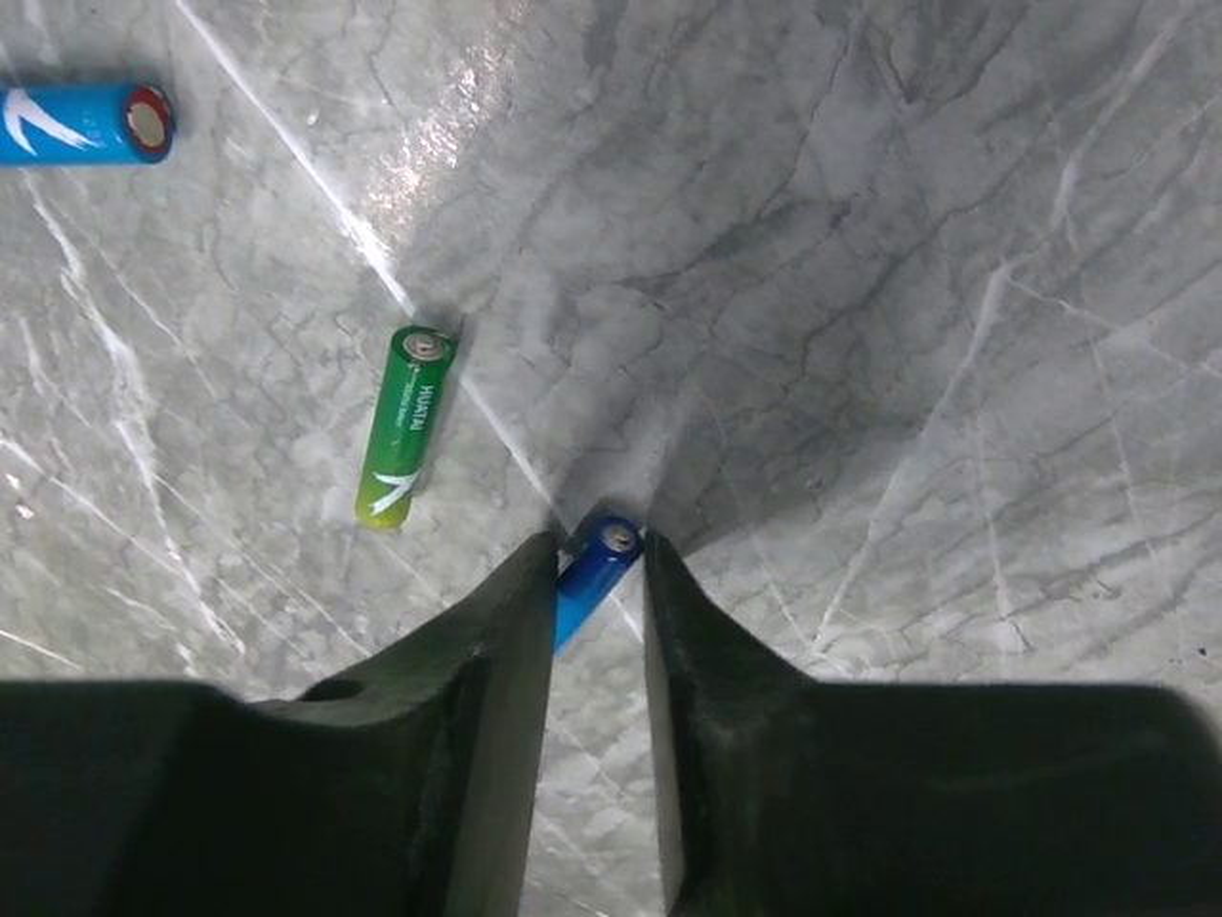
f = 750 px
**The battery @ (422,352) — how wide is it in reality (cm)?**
1.0

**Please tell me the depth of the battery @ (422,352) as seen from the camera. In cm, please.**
11.8

